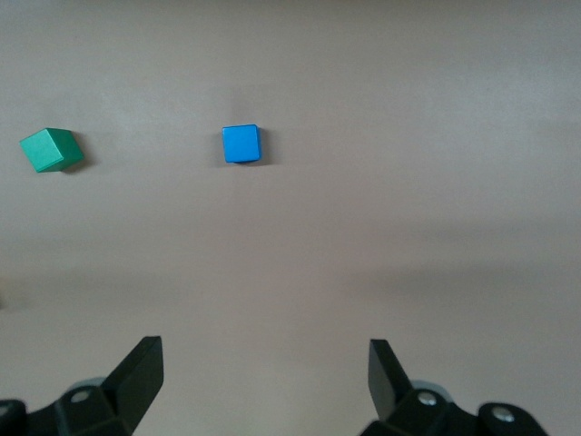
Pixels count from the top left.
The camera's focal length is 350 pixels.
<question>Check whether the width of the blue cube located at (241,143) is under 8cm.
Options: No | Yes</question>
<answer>Yes</answer>
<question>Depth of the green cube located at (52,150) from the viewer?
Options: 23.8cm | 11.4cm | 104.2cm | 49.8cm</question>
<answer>49.8cm</answer>
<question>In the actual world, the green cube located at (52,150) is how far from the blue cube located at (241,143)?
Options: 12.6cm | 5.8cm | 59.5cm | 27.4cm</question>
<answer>27.4cm</answer>
